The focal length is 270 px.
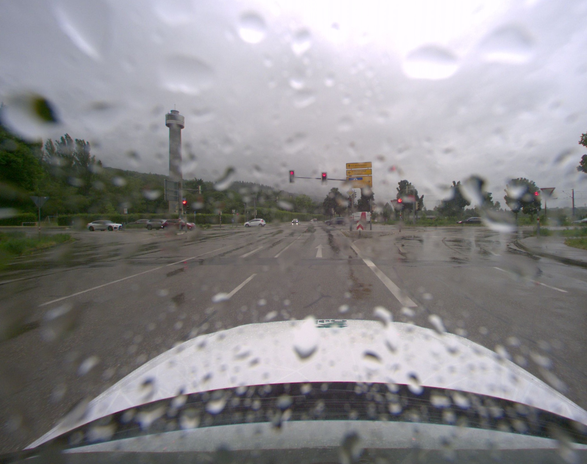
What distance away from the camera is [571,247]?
11.6 m

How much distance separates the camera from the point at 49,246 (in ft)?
58.6

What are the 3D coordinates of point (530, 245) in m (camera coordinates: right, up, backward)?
(12.30, -0.67, -12.96)

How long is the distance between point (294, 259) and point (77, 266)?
7203mm

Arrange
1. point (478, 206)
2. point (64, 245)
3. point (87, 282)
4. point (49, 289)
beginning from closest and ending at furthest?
point (49, 289) < point (87, 282) < point (64, 245) < point (478, 206)

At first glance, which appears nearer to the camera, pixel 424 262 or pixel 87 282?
pixel 87 282

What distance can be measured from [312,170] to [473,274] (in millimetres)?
22218

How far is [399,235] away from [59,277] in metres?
19.7

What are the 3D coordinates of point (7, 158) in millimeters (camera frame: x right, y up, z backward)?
(-19338, 5074, -20474)

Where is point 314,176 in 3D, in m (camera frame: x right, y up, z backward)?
(2.30, 5.72, -27.92)

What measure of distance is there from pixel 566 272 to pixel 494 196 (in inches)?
2723

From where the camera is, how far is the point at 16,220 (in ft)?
204

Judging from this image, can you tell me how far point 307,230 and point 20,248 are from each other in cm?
2091

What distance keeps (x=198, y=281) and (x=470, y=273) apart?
280 inches

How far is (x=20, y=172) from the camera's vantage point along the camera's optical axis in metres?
21.4

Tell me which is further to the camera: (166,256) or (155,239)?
(155,239)

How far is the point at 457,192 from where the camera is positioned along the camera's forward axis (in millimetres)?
51928

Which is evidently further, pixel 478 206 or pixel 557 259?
pixel 478 206

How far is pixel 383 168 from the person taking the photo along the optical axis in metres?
26.1

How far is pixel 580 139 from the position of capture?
58.1ft

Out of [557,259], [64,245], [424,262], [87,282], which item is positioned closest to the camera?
[87,282]

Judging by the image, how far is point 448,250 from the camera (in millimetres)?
11945

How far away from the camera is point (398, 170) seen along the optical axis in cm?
2558
